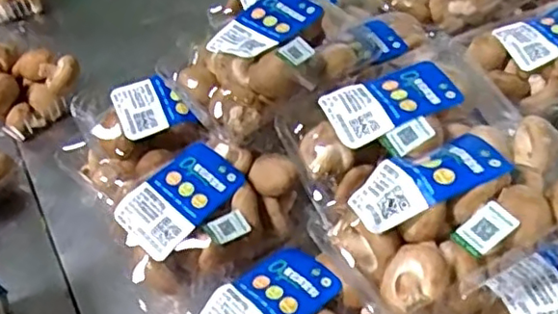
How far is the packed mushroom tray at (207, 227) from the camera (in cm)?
51.2
